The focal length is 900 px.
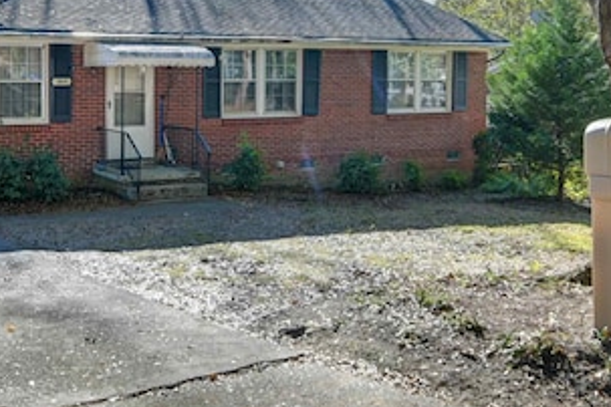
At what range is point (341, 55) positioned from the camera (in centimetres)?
1706

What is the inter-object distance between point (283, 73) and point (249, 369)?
1136 cm

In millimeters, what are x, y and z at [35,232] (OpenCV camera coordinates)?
(-3368, 361, 11186)

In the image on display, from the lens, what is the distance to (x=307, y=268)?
30.1 feet

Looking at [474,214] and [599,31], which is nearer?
[599,31]

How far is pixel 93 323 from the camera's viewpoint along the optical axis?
6.83 metres

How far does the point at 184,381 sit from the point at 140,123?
1032cm

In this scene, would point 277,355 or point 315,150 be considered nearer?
point 277,355

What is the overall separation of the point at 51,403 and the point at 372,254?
5579 mm

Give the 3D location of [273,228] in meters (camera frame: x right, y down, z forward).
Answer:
(-0.43, 0.33, 12.09)

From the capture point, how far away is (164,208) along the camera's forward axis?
13507mm

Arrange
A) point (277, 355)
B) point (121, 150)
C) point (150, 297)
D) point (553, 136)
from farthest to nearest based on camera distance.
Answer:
point (553, 136) → point (121, 150) → point (150, 297) → point (277, 355)

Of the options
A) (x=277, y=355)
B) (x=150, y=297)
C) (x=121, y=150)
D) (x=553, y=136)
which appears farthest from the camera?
(x=553, y=136)

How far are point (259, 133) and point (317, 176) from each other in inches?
58.5

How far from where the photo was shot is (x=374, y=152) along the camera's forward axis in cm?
1769

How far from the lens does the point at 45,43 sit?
1390 cm

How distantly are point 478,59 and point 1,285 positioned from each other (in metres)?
13.3

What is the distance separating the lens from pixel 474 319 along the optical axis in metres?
6.53

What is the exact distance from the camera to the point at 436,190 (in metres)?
17.9

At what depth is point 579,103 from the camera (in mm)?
16370

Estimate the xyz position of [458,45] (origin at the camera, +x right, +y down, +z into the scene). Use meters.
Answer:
(3.09, -3.21, 18.19)

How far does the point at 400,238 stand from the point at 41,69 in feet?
21.1

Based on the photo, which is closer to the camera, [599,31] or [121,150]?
[599,31]
